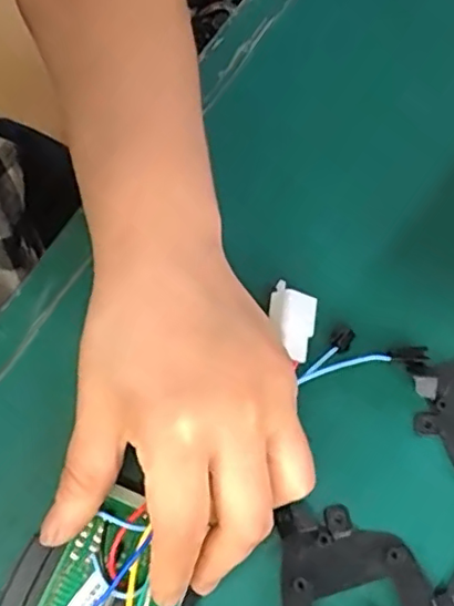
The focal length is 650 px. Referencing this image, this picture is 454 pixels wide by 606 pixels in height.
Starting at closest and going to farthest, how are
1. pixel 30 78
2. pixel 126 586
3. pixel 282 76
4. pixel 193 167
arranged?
pixel 126 586 < pixel 193 167 < pixel 30 78 < pixel 282 76

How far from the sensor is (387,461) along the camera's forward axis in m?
0.287

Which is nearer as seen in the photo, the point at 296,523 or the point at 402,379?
the point at 296,523

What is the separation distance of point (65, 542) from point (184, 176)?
5.93 inches

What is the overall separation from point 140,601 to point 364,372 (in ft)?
0.441

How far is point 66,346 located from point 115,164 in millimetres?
82

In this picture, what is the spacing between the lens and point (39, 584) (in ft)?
0.837

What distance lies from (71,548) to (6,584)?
29 millimetres

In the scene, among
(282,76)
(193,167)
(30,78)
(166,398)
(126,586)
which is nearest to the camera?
(166,398)

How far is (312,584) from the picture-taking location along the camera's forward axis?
0.259m

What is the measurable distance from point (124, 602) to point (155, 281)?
0.121m

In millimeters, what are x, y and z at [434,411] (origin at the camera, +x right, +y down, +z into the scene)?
(93, 49, 288)

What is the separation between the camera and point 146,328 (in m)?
0.231

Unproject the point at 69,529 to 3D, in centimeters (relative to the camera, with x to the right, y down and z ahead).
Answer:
(-6.0, 8.6, 25.1)

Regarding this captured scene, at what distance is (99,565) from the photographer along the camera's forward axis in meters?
0.252

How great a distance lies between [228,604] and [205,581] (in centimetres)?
1.8

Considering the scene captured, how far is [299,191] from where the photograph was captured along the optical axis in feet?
2.032

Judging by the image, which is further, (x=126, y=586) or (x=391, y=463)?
(x=391, y=463)

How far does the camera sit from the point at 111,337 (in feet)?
0.773

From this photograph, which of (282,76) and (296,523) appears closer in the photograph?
(296,523)

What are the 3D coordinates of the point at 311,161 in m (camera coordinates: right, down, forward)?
(0.078, -0.129, 0.594)

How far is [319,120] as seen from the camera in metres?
0.568

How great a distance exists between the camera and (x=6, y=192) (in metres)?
0.384
